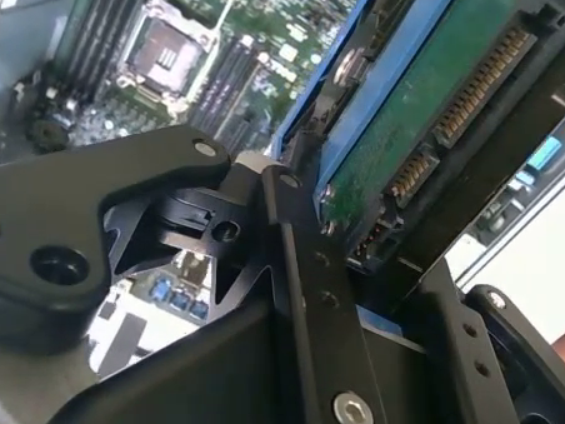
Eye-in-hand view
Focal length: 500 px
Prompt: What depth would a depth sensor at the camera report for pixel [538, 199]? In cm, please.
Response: 37.4

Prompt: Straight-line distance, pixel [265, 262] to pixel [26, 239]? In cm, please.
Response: 4.2

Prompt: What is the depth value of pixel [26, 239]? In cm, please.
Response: 7.1

